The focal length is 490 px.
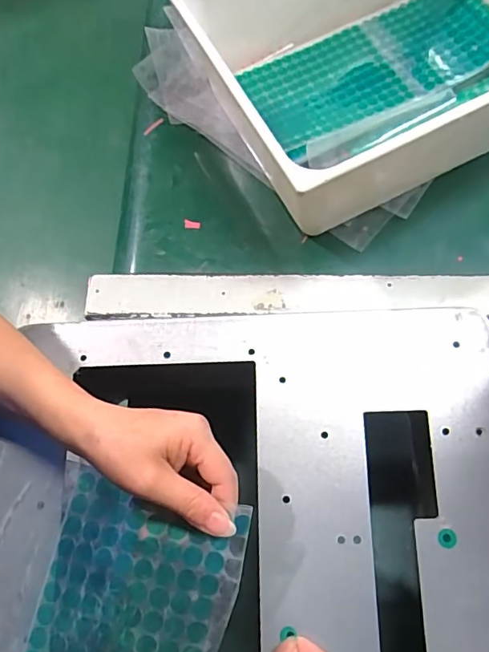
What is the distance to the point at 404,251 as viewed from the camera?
0.509 metres

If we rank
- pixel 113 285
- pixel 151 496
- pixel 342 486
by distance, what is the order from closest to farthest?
pixel 151 496
pixel 342 486
pixel 113 285

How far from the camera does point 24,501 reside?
0.319m

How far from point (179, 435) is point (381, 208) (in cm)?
36.2

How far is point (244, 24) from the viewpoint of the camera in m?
0.567

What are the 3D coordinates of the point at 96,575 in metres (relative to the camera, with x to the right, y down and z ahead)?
(-0.086, 0.149, 0.279)

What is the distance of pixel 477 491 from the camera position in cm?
30.0

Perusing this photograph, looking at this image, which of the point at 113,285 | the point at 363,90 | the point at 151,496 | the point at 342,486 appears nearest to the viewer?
the point at 151,496

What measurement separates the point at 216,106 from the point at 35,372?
0.413 meters

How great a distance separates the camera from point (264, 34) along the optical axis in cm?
58.3

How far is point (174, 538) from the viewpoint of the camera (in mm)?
280

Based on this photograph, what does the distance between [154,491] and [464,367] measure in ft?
0.719

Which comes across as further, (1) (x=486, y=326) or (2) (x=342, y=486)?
(1) (x=486, y=326)

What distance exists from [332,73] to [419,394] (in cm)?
41.8

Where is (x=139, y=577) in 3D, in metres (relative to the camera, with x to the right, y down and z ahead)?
(-0.061, 0.148, 0.275)

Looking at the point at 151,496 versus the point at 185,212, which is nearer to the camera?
the point at 151,496

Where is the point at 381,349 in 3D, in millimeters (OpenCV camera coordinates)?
(97, 19, 337)

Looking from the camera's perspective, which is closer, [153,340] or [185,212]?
[153,340]

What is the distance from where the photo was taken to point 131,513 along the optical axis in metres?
0.288

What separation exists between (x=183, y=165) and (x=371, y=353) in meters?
0.342

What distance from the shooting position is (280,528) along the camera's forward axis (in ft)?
0.985

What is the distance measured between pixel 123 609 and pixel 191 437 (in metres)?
0.108

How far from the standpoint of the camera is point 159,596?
271mm
